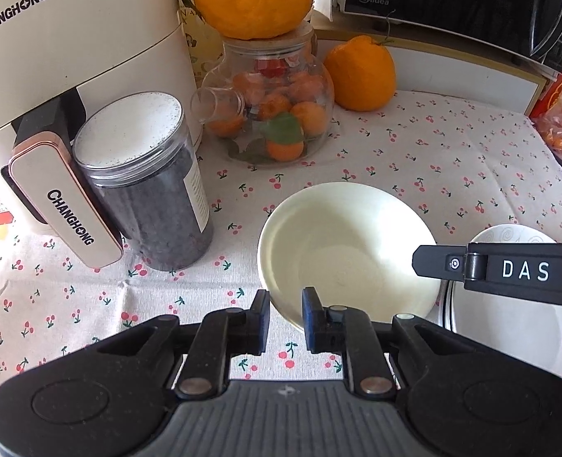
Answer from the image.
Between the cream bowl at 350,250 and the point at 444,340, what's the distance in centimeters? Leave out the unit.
13.4
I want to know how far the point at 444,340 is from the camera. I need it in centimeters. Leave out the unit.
7.8
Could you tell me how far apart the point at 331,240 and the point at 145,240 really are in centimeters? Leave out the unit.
12.9
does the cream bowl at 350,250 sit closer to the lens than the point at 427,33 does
Yes.
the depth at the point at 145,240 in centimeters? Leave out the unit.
19.8
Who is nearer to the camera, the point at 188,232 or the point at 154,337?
point at 154,337
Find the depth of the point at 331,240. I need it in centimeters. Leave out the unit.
21.0
